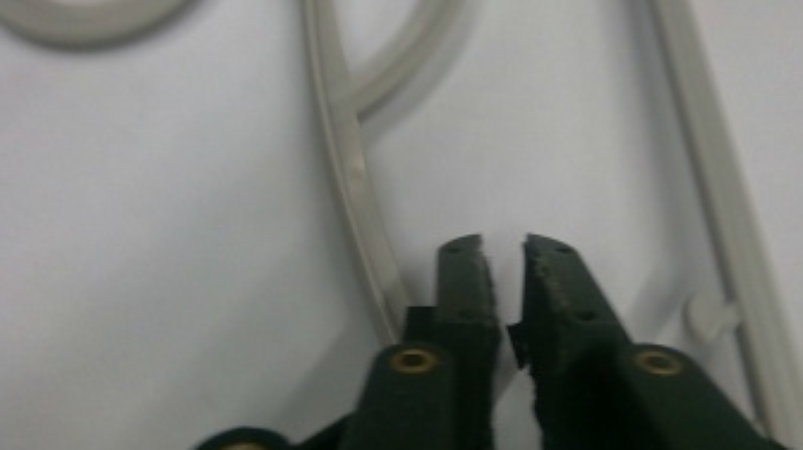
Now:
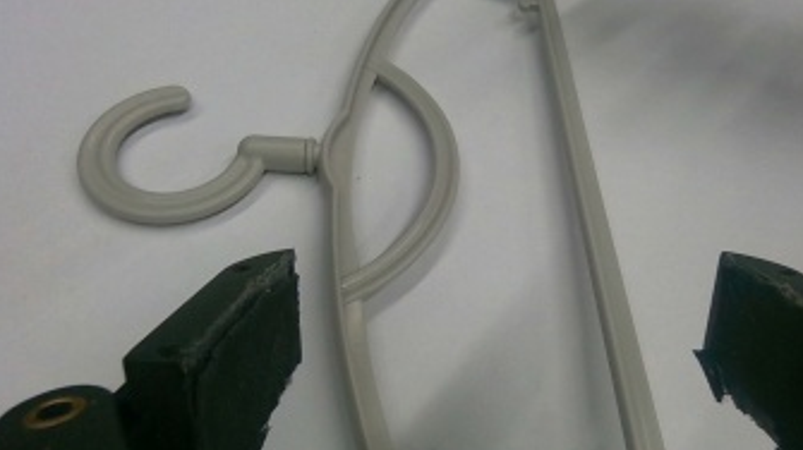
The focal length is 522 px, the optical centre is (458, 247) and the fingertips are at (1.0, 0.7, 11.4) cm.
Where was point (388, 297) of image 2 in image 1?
[394, 113]
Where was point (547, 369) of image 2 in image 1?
[610, 188]
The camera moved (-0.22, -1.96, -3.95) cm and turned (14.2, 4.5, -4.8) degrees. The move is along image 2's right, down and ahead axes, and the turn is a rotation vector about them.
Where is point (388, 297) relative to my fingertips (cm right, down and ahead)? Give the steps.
Same point in image 1: (394, 113)
Lens distortion: small
Corrected for the turn = (394, 113) rotated by (-14.2, -4.5, 4.8) degrees = (360, 238)
Shift in y = 238 - 297 = -59 px
Pixels from centre = 238 - 247 = -9 px
Depth = (focal length * move down - pixels from centre * move ahead) / shift = (522 * (-1.96) - (-9) * (-3.95)) / (-59) = (-1023.12 - 35.55) / (-59) = -1058.67 / (-59) = 17.9 cm
Right of the camera = (x - centre x) * depth / focal length = (388 - 458) * 17.9 / 522 = -2.4 cm
Down from the camera = (y - centre y) * depth / focal length = (297 - 247) * 17.9 / 522 = 1.7 cm
Offset = (right, down, depth) - fingertips = (-2.4, 1.7, 17.9) - (1.0, 0.7, 11.4) = (-3.4, 1.0, 6.5) cm
If I closed now, would that point be between the fingertips? no
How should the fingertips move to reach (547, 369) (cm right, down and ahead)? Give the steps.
Same point in image 1: (610, 188)
Lens distortion: small
Corrected for the turn = (610, 188) rotated by (-14.2, -4.5, 4.8) degrees = (566, 329)
Shift in y = 329 - 369 = -40 px
Pixels from centre = 329 - 247 = 82 px
Depth = (focal length * move down - pixels from centre * move ahead) / shift = (522 * (-1.96) - 82 * (-3.95)) / (-40) = (-1023.12 - (-323.9)) / (-40) = -699.22 / (-40) = 17.5 cm
Right of the camera = (x - centre x) * depth / focal length = (547 - 458) * 17.5 / 522 = 3.0 cm
Down from the camera = (y - centre y) * depth / focal length = (369 - 247) * 17.5 / 522 = 4.1 cm
Offset = (right, down, depth) - fingertips = (3.0, 4.1, 17.5) - (1.0, 0.7, 11.4) = (2.0, 3.4, 6.1) cm
If I closed now, would that point be between the fingertips? no
